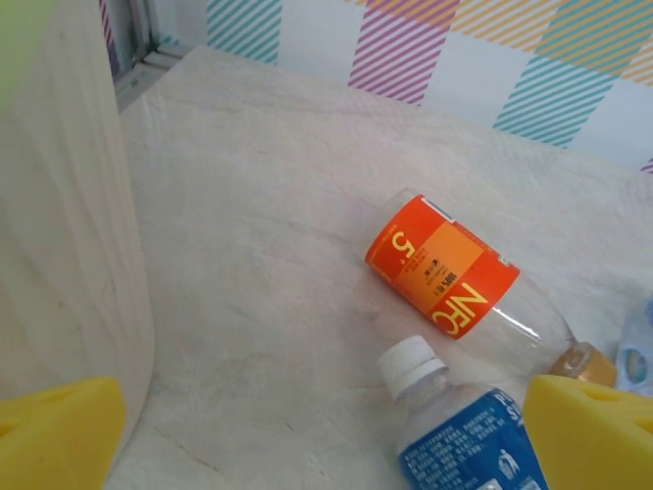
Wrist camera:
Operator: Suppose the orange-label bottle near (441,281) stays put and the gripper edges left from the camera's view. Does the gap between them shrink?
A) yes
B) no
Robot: B
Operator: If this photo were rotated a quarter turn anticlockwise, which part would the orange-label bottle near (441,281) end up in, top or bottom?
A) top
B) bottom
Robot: A
